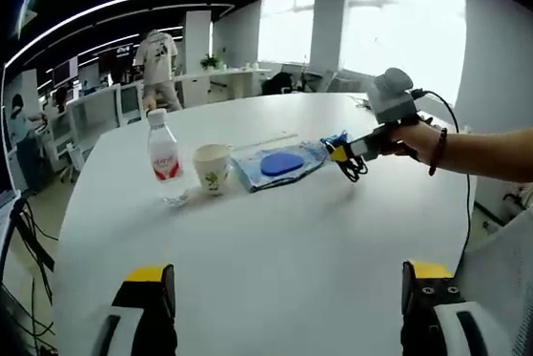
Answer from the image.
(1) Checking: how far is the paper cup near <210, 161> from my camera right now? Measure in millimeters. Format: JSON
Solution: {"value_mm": 323}
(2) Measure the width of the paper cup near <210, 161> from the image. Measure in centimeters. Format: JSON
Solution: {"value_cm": 5.9}
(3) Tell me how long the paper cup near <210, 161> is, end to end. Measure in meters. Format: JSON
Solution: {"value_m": 0.096}
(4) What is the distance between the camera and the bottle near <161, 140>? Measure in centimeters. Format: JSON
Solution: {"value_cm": 27.1}
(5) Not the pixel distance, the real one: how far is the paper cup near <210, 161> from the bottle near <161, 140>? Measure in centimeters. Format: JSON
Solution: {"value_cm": 9.1}
